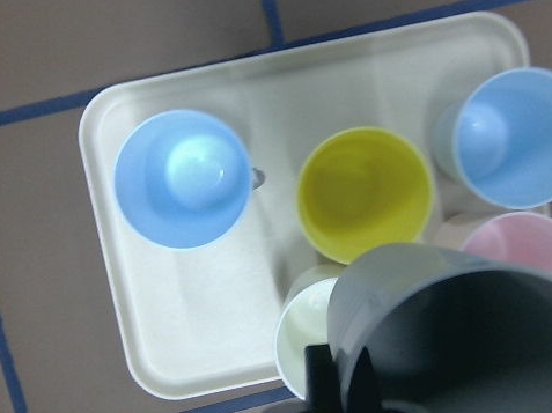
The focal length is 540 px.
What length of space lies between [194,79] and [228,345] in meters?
0.187

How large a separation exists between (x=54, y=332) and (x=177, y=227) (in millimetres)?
151

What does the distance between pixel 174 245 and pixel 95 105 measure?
12.8cm

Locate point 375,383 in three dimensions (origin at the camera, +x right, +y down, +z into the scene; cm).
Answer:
(2.5, 4.4, 13.6)

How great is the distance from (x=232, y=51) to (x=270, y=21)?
0.109ft

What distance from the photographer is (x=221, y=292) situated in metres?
0.381

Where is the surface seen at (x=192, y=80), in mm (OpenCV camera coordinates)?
(-56, -86, 363)

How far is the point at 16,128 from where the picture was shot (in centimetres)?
37.2

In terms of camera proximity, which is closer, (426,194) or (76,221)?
(426,194)

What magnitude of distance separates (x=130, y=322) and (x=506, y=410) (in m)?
0.271

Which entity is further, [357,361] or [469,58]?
[469,58]

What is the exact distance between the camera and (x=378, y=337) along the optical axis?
0.721 feet

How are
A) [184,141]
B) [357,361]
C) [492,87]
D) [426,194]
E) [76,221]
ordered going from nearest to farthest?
[357,361]
[426,194]
[492,87]
[184,141]
[76,221]

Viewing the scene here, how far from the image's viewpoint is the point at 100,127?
14.43 inches

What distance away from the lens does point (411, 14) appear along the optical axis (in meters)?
0.361

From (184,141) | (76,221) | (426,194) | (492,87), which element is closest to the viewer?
(426,194)

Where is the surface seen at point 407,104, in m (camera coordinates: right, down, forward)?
(0.091, -0.070, 0.365)

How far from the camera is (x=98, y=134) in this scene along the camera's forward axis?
36.7cm

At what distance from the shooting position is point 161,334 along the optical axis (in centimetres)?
38.5

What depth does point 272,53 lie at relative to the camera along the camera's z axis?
1.189 feet

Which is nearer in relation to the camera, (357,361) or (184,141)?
(357,361)

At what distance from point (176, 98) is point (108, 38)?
6.2 cm

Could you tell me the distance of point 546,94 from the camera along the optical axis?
30.0 cm
